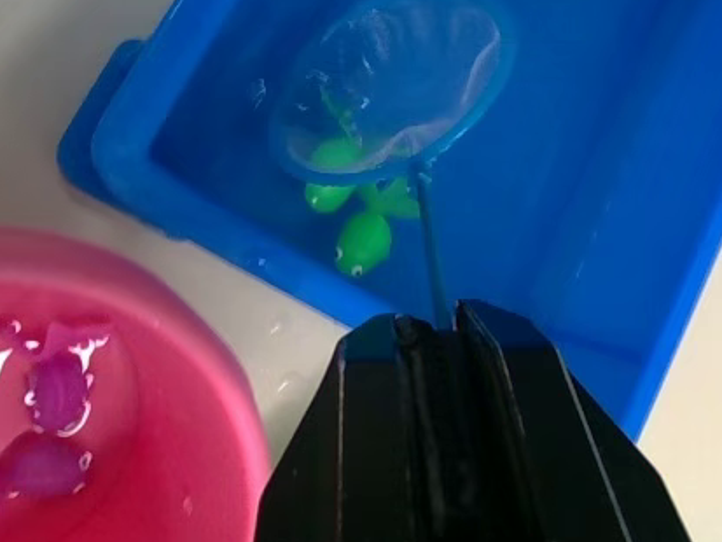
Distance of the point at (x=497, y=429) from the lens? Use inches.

2.5 in

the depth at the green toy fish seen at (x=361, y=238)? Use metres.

0.218 m

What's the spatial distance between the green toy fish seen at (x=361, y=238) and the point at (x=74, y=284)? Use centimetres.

10.4 cm

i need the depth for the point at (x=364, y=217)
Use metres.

0.220 m

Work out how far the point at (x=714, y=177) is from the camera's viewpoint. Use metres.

0.234 m

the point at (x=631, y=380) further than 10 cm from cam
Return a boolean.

true

